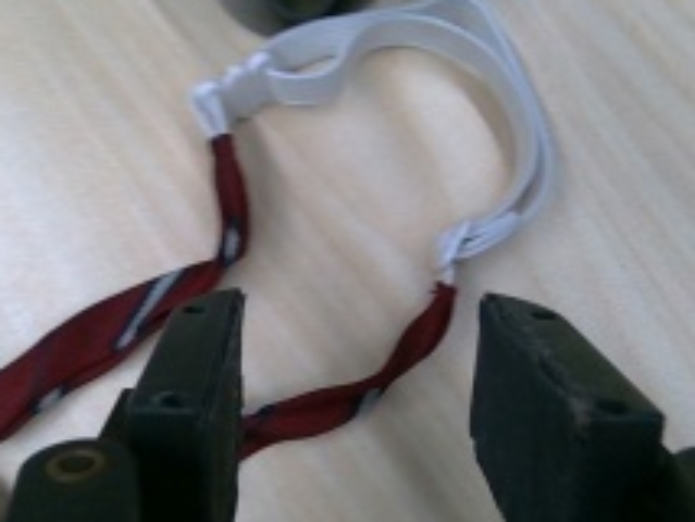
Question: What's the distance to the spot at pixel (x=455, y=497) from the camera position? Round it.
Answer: about 0.15 m

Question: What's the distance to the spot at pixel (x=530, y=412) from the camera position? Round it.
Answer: about 0.08 m

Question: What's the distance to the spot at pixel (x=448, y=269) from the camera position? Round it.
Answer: about 0.16 m

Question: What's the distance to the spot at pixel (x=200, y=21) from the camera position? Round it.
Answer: about 0.16 m

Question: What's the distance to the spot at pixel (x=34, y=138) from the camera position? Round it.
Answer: about 0.16 m

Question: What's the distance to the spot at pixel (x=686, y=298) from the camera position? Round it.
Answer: about 0.16 m

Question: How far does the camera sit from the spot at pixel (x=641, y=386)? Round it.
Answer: about 0.15 m

